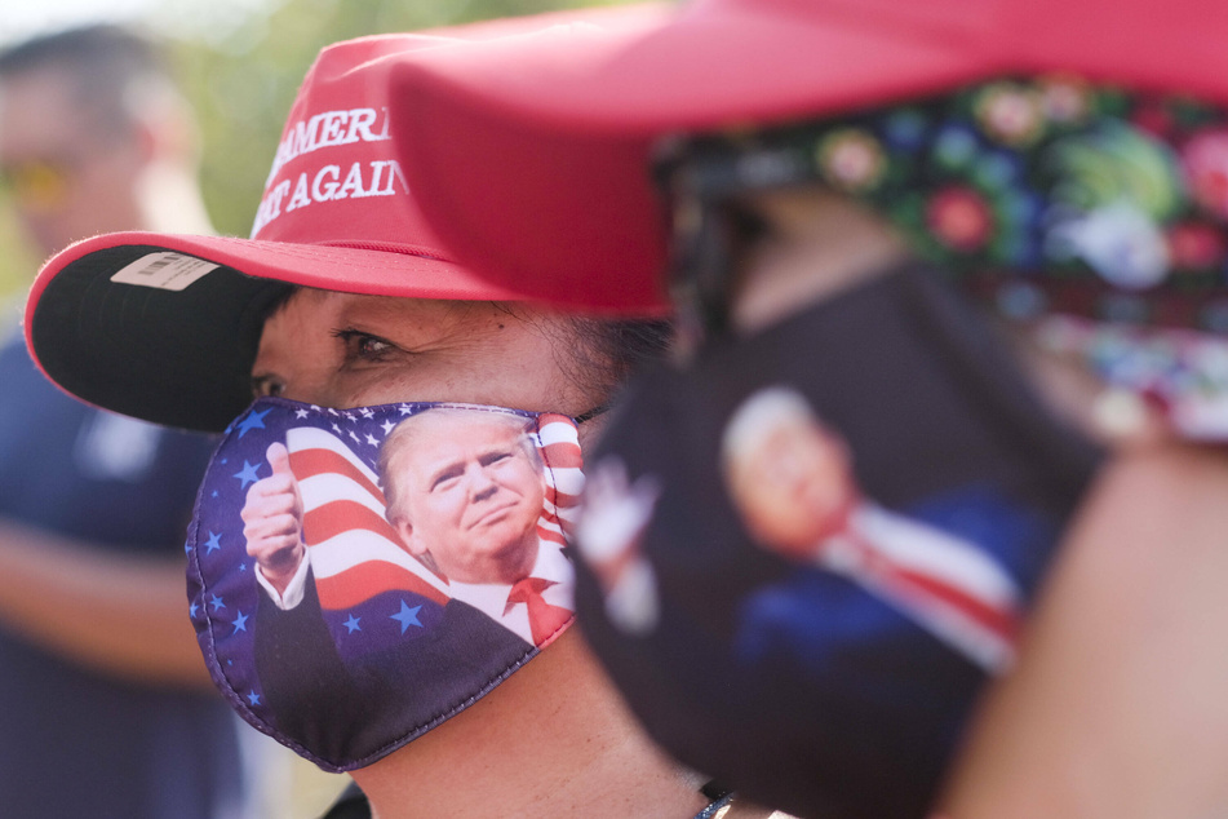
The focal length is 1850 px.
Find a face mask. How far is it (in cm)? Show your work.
Position in the image: (377, 565)
Endpoints: (207, 658), (579, 460)
Apparent size = √((579 − 207)² + (658 − 460)²) = 421 px
Actual size ≈ 12.0 cm
Distance = focal length × actual size / apparent size = 1850 × 12.0 / 421 = 52.7 cm
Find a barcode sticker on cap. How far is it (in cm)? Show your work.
Position in the image: (164, 270)
Endpoints: (111, 277), (220, 265)
Apparent size = √((220 − 111)² + (277 − 265)²) = 110 px
Actual size ≈ 3.5 cm
Distance = focal length × actual size / apparent size = 1850 × 3.5 / 110 = 58.9 cm
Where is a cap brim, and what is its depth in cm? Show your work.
Position in the image: (199, 318)
Endpoints: (32, 345), (517, 295)
Apparent size = √((517 − 32)² + (345 − 295)²) = 488 px
Actual size ≈ 16.7 cm
Distance = focal length × actual size / apparent size = 1850 × 16.7 / 488 = 63.3 cm
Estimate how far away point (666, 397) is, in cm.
38.9
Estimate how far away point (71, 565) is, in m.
0.84
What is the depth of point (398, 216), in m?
0.56
